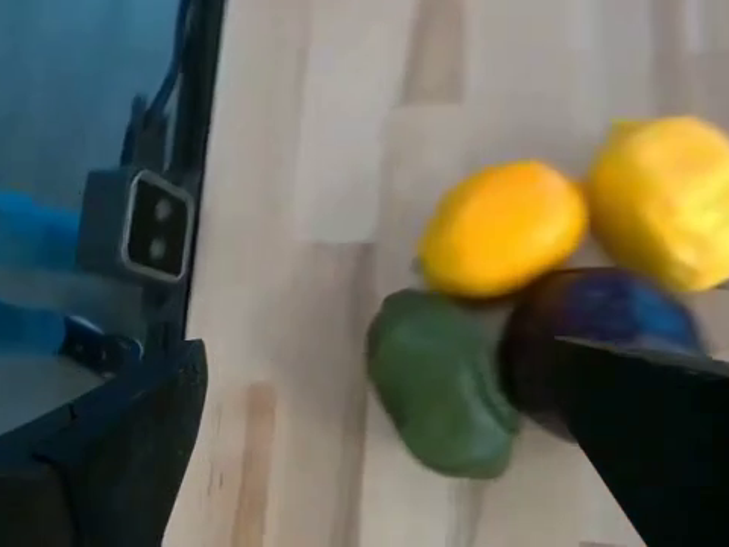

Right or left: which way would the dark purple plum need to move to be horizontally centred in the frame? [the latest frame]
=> Left
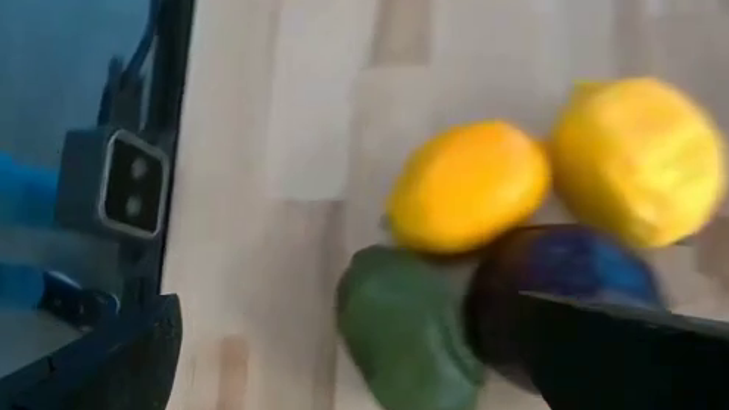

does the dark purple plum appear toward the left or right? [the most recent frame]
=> Right
